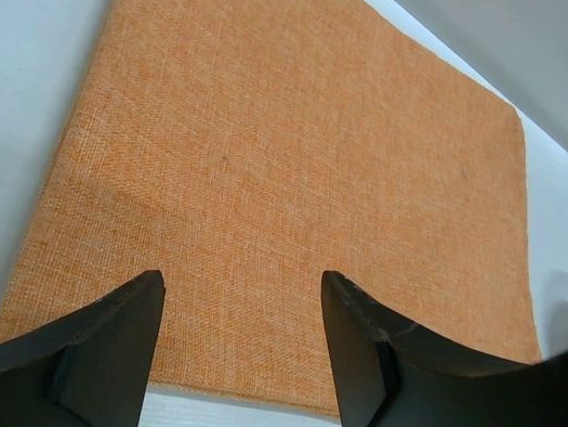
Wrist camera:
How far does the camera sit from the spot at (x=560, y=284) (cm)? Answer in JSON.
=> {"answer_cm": 52.2}
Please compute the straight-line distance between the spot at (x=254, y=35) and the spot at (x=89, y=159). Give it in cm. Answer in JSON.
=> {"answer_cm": 17.1}
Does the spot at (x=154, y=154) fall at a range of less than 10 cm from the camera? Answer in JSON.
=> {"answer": false}
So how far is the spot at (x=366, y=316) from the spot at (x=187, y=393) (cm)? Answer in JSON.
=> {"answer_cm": 15.2}
